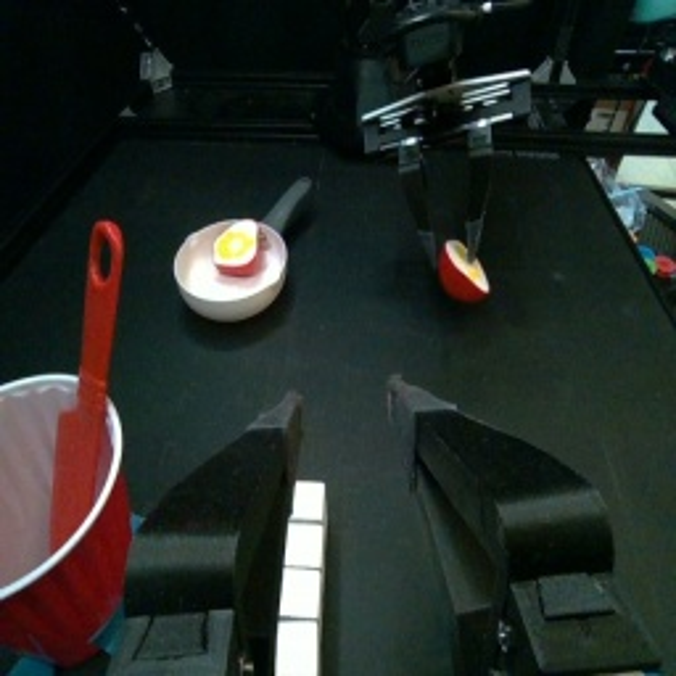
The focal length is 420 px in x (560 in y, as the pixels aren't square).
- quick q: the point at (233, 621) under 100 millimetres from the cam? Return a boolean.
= True
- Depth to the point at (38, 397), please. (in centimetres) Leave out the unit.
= 24.4
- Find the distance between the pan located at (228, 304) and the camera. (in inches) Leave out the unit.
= 16.6
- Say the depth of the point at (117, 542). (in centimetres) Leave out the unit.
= 23.1
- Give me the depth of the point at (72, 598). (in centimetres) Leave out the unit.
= 21.5
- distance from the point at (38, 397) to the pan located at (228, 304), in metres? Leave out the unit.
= 0.196
